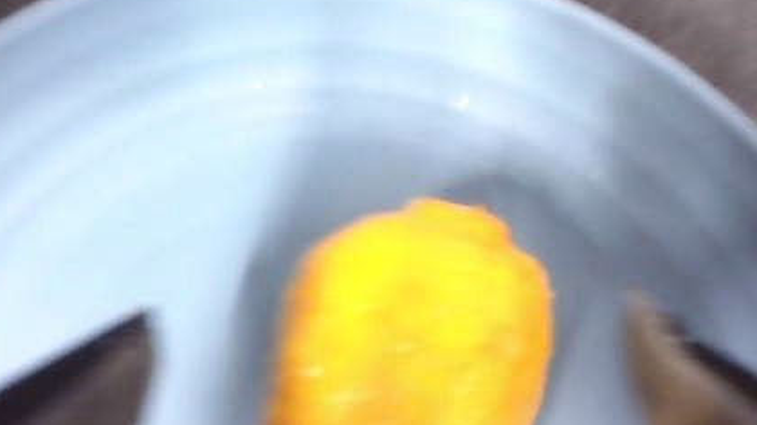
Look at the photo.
Query: gripper has to go left to reach the plate near x=256, y=101?
Result: yes
